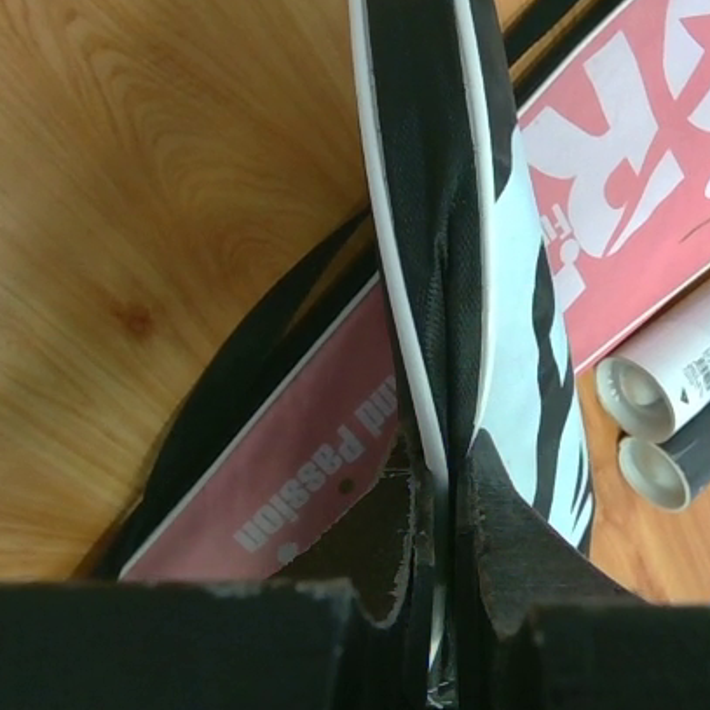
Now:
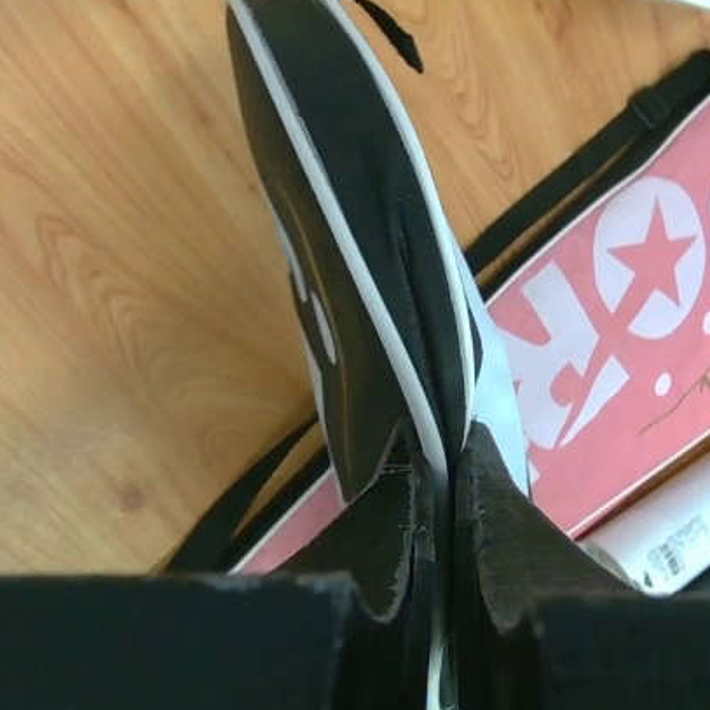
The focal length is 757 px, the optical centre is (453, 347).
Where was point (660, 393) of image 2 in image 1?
[709, 195]
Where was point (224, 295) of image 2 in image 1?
[242, 56]
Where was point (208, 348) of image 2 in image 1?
[224, 128]
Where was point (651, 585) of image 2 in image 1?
[687, 400]
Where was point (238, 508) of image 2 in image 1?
[265, 331]
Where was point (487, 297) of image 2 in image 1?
[547, 73]
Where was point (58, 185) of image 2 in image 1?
out of view
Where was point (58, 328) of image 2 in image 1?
[26, 95]
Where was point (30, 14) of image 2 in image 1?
out of view
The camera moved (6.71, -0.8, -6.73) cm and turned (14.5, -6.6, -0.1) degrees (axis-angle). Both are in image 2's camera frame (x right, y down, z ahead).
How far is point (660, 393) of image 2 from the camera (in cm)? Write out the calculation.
In image 1: (709, 195)
Lens distortion: small
With the camera's turn undone = (709, 195) rotated by (-14.5, 6.6, 0.1) degrees = (805, 387)
Shift in x = 805 − 660 = 145 px
Pixels from centre = 805 − 453 = 352 px
Depth = (focal length × move right − pixels from centre × move ahead) ÷ shift = (757 × 6.71 − 352 × (-6.73)) ÷ 145 = (5079.47 − (-2368.96)) ÷ 145 = 7448.43 ÷ 145 = 51.4 cm
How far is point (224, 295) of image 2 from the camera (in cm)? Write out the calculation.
In image 1: (242, 56)
Lens distortion: small
With the camera's turn undone = (242, 56) rotated by (-14.5, 6.6, 0.1) degrees = (344, 265)
Shift in x = 344 − 224 = 120 px
Pixels from centre = 344 − 453 = -109 px
Depth = (focal length × move right − pixels from centre × move ahead) ÷ shift = (757 × 6.71 − (-109) × (-6.73)) ÷ 120 = (5079.47 − 733.57) ÷ 120 = 4345.9 ÷ 120 = 36.2 cm
